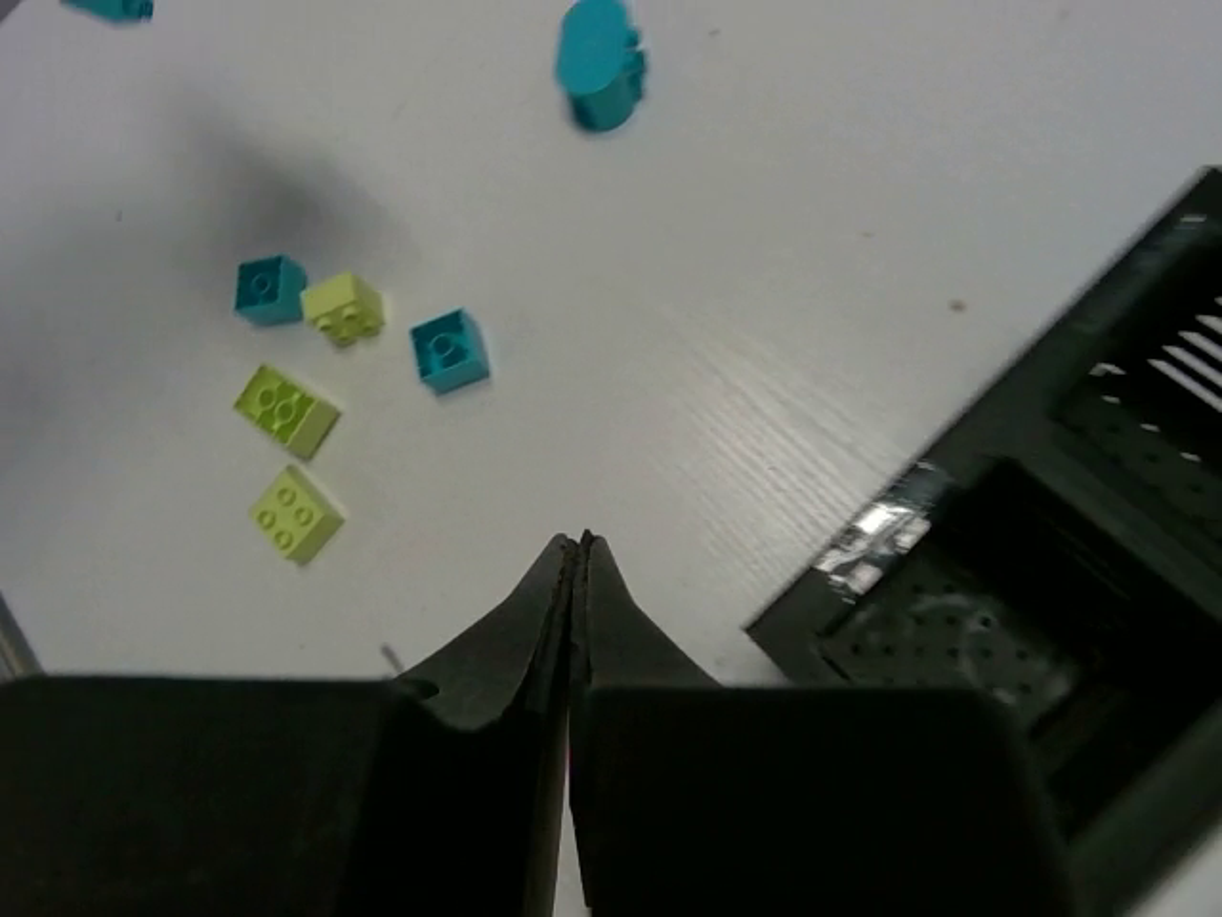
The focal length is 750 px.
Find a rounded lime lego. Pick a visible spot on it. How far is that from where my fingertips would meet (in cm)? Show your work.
Where the fingertips would meet: at (580, 553), depth ≈ 14.9 cm
Rounded lime lego: at (291, 514), depth ≈ 39.0 cm
Forward = object depth − fingertip depth = 39.0 − 14.9 = 24.1 cm
Right of the fingertips ≈ -16.2 cm
Down from the fingertips ≈ 0.7 cm
Total distance = √(forward² + right² + down²) = √(24.1² + (-16.2)² + 0.7²) = 29.0 cm
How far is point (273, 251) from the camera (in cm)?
46.0
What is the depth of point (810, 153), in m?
0.381
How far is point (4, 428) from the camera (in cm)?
48.6
